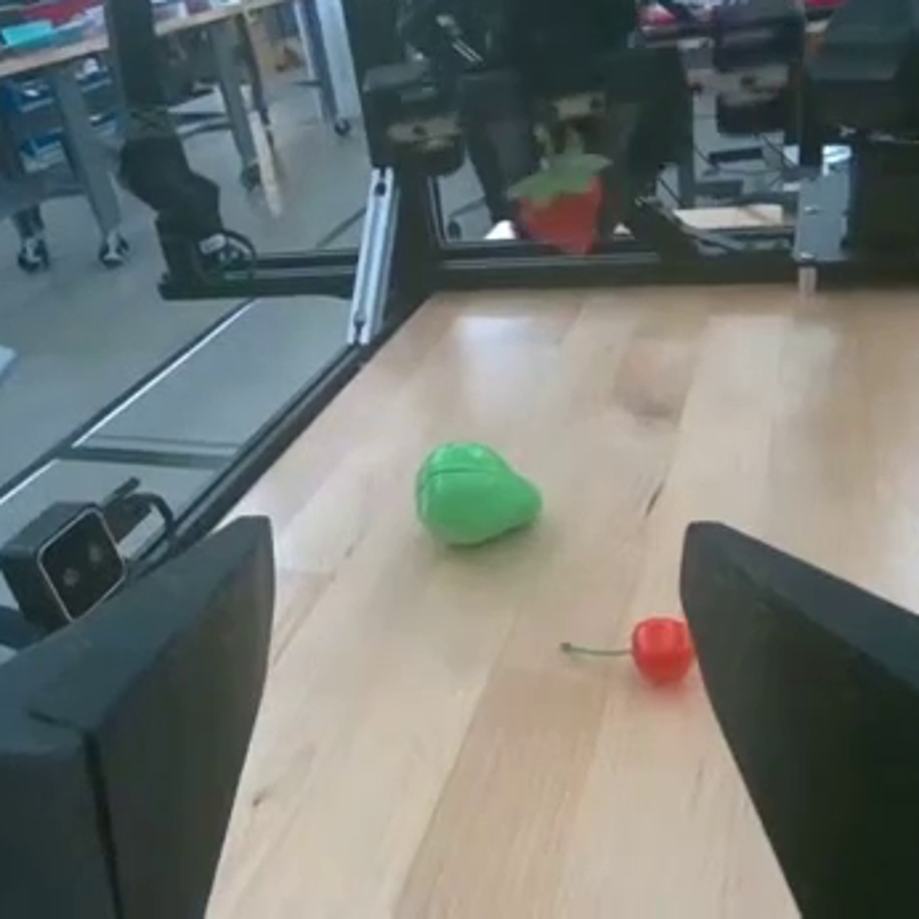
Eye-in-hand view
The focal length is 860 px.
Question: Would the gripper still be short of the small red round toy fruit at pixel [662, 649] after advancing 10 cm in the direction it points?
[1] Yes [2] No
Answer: 1

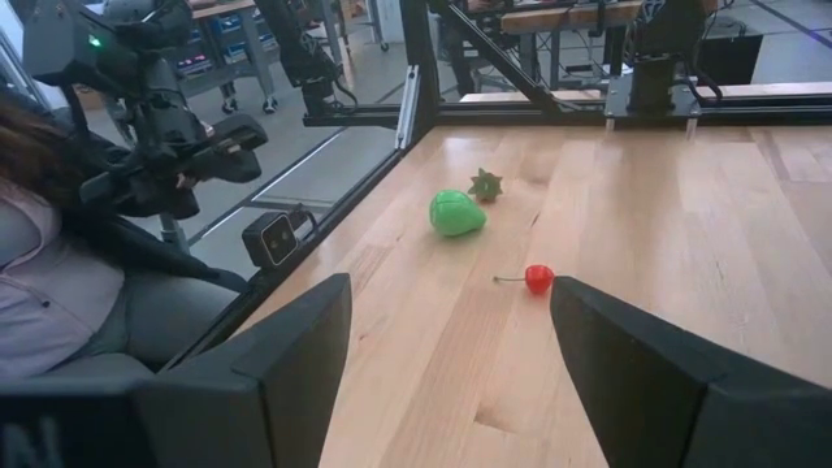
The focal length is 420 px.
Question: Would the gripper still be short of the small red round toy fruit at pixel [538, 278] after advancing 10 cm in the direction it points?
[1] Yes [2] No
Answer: 1

